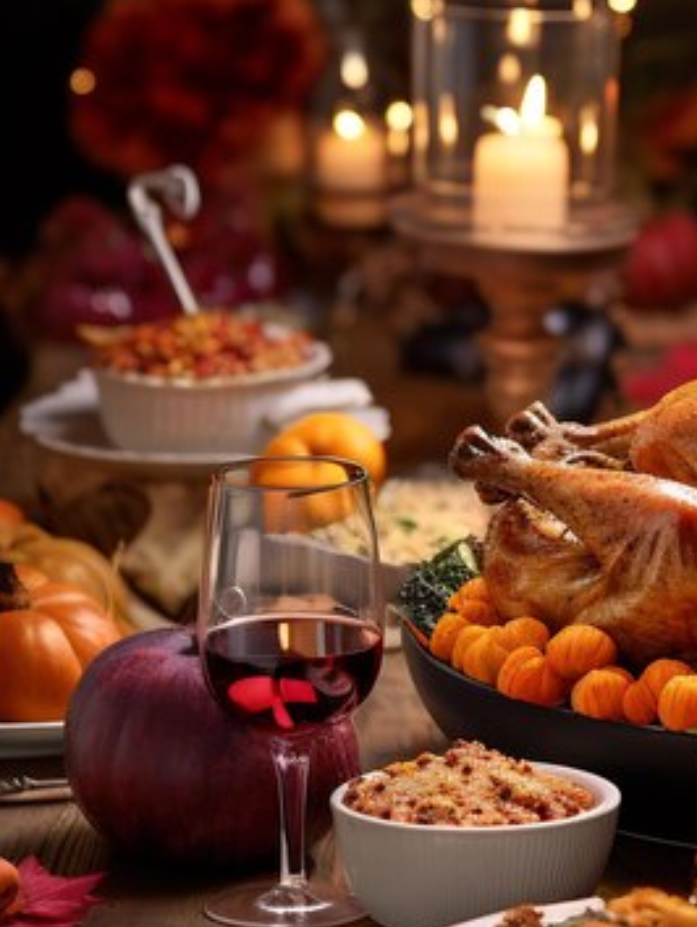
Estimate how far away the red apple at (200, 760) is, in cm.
185.7
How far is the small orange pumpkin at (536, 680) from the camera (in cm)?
188.7
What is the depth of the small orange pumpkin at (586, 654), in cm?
188.4
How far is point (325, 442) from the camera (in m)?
2.81
